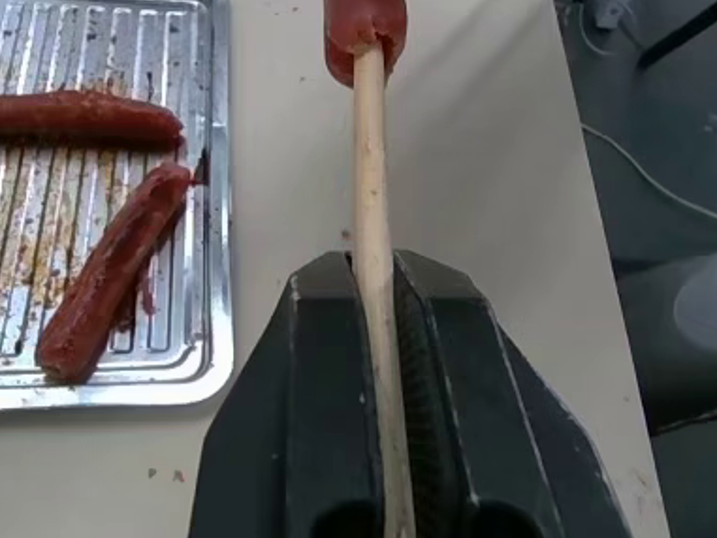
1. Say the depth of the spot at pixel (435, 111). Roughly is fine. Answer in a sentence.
From the lens, the spot at pixel (435, 111) is about 33 cm away.
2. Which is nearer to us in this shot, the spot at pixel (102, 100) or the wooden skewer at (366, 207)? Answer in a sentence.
Depth-wise, of the spot at pixel (102, 100) and the wooden skewer at (366, 207), the nearer is the wooden skewer at (366, 207).
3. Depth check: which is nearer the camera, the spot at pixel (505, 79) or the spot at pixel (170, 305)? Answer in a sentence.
Looking at the spot at pixel (505, 79) and the spot at pixel (170, 305), the camera sits closer to the spot at pixel (170, 305).
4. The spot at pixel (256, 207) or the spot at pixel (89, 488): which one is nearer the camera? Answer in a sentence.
Between the spot at pixel (256, 207) and the spot at pixel (89, 488), the one more in the foreground is the spot at pixel (89, 488).
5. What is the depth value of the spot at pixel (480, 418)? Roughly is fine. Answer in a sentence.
The distance from the camera to the spot at pixel (480, 418) is 6 cm.
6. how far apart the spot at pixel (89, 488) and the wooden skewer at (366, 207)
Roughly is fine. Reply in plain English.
Straight-line distance, the spot at pixel (89, 488) to the wooden skewer at (366, 207): 16 cm.
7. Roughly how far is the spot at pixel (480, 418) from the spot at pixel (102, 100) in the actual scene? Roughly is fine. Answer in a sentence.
As the crow flies, the spot at pixel (480, 418) to the spot at pixel (102, 100) is 26 cm.
